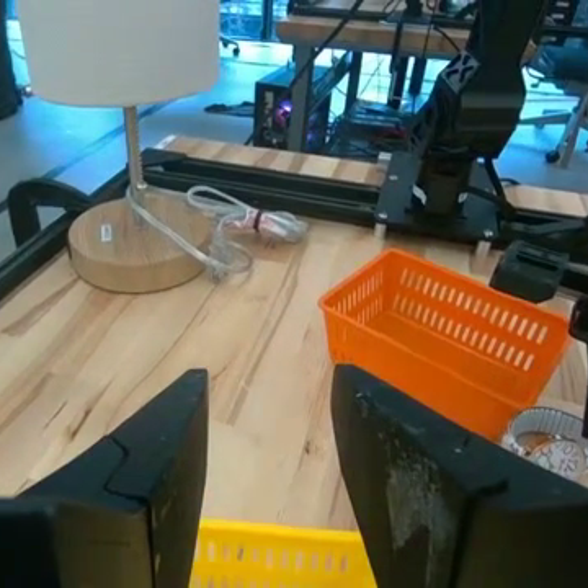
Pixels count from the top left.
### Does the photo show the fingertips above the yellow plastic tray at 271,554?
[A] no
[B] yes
B

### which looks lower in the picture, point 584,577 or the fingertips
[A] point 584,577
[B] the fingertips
A

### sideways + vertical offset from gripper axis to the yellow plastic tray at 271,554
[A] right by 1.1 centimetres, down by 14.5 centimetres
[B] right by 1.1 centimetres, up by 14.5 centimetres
A

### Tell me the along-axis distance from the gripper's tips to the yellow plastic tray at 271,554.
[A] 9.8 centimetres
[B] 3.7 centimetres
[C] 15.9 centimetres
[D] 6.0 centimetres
A

